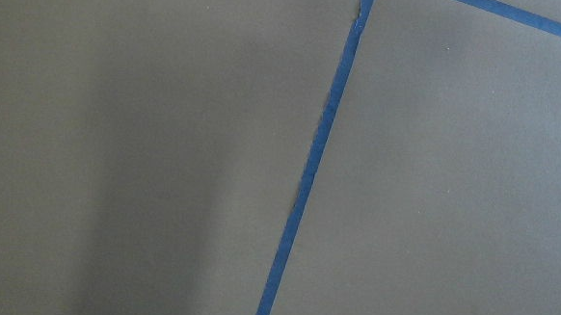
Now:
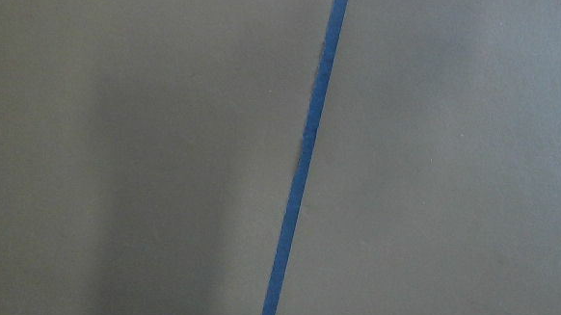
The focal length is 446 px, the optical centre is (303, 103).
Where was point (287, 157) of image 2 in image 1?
[284, 197]
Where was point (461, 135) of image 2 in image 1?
[447, 191]
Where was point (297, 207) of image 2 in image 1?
[288, 246]
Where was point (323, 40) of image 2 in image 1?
[328, 91]
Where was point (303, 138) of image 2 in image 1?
[300, 180]
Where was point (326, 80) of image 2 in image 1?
[327, 128]
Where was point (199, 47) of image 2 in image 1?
[211, 86]
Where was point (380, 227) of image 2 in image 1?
[364, 271]
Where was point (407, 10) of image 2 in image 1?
[408, 70]
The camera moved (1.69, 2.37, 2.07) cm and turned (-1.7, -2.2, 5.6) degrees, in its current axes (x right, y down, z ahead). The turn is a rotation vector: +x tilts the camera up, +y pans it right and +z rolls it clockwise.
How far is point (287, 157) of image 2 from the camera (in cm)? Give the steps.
Match in image 1: (284, 197)
Lens distortion: small
With the camera's turn undone = (284, 197) rotated by (1.7, 2.2, -5.6) degrees = (310, 184)
Parallax in y = 184 − 157 = 27 px
Pixels from centre = 184 − 103 = 81 px
Depth = (focal length × move down − pixels from centre × move ahead) / parallax = (446 × 2.37 − 81 × 2.07) / 27 = (1057.02 − 167.67) / 27 = 889.35 / 27 = 32.9 cm
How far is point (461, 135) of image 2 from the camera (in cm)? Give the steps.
Match in image 1: (447, 191)
Lens distortion: small
With the camera's turn undone = (447, 191) rotated by (1.7, 2.2, -5.6) degrees = (473, 163)
Parallax in y = 163 − 135 = 28 px
Pixels from centre = 163 − 103 = 60 px
Depth = (focal length × move down − pixels from centre × move ahead) / parallax = (446 × 2.37 − 60 × 2.07) / 28 = (1057.02 − 124.2) / 28 = 932.82 / 28 = 33.3 cm
